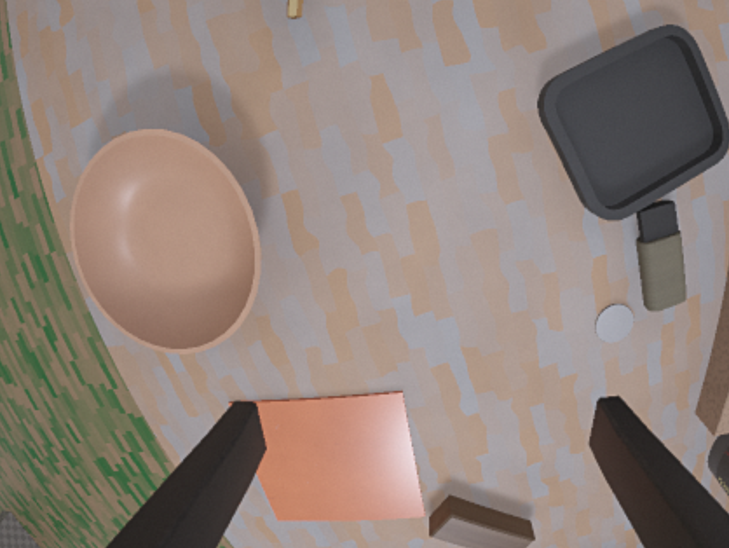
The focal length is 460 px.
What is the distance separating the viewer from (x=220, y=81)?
0.214 meters

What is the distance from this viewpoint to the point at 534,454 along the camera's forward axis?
0.879ft

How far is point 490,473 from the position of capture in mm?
276

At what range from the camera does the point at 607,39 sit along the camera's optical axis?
184 millimetres

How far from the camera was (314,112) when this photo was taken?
215 mm

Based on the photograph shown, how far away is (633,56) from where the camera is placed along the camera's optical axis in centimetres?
18.2

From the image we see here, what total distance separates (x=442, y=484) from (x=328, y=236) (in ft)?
0.590

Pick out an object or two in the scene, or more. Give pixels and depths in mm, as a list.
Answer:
- bowl (164, 241): 242 mm
- tile (339, 458): 280 mm
- block (480, 527): 267 mm
- tray (635, 121): 193 mm
- coin (614, 323): 231 mm
- plug (660, 257): 203 mm

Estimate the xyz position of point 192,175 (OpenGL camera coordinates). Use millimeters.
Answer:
(-90, 50, -226)

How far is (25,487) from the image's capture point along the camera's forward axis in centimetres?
160.0

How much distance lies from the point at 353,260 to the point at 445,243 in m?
0.048

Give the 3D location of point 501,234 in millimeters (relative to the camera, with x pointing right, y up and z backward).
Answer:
(69, 20, -224)

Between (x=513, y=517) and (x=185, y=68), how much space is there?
35.0cm

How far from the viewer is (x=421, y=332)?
0.247 meters

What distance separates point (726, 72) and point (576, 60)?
0.094m
